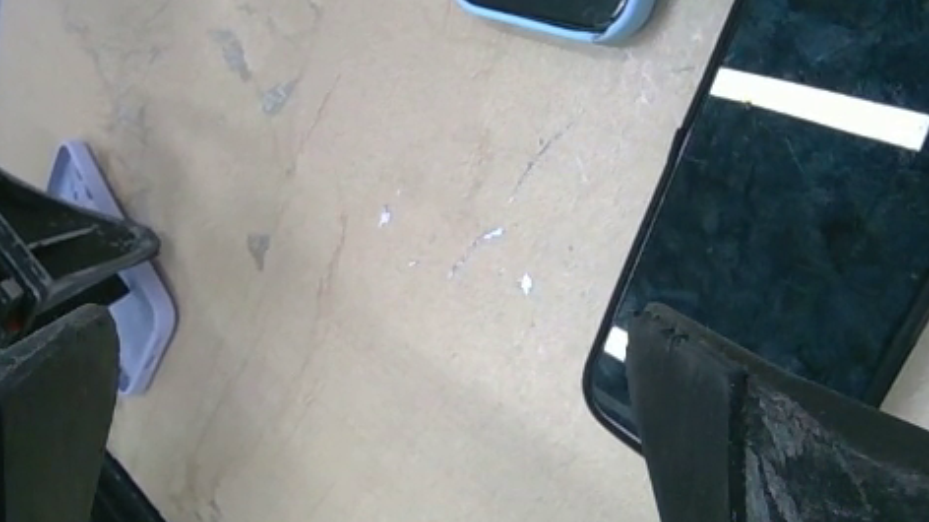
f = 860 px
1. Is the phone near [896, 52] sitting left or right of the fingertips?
Confirmed: right.
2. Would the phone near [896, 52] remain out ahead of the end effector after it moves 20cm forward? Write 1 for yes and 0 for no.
0
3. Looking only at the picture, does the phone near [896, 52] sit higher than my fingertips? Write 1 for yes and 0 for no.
1.
